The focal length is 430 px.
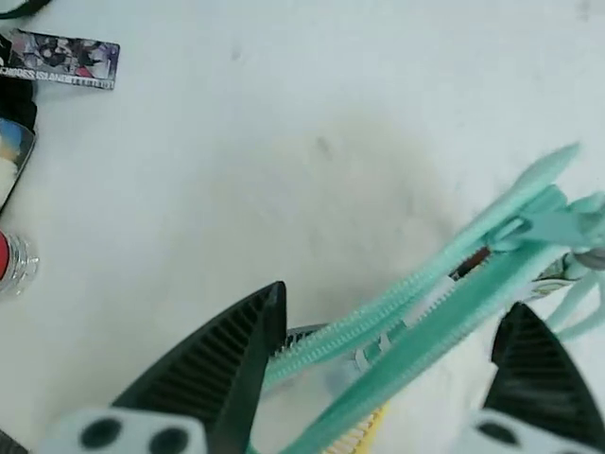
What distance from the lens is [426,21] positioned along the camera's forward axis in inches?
13.70

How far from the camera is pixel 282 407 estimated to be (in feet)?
1.052

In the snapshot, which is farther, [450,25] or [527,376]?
[450,25]

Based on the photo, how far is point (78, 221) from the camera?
15.87 inches

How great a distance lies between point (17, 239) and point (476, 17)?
440 mm

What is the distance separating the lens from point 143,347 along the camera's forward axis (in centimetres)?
36.0

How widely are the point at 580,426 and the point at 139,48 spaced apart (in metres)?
0.464

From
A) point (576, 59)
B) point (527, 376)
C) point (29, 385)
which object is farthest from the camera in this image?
point (29, 385)

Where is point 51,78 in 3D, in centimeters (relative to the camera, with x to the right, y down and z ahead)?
(-25.5, -14.5, 41.7)

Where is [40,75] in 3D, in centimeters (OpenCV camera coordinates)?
(-26.6, -14.8, 41.6)

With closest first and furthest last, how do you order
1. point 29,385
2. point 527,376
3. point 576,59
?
point 527,376
point 576,59
point 29,385

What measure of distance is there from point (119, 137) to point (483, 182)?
0.329 m

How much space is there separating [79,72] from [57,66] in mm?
23

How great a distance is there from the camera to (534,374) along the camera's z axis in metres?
0.093

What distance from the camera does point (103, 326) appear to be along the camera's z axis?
1.228ft

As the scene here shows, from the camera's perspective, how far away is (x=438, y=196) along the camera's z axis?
318 mm

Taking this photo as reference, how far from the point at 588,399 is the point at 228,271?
0.295 meters

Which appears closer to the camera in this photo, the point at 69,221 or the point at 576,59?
the point at 576,59

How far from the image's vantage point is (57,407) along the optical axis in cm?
37.1

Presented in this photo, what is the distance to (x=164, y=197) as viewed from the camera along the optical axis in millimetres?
383

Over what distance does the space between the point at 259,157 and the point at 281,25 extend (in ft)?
0.411

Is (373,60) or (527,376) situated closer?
(527,376)

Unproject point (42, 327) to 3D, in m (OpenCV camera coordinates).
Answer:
(-0.248, 0.092, 0.391)
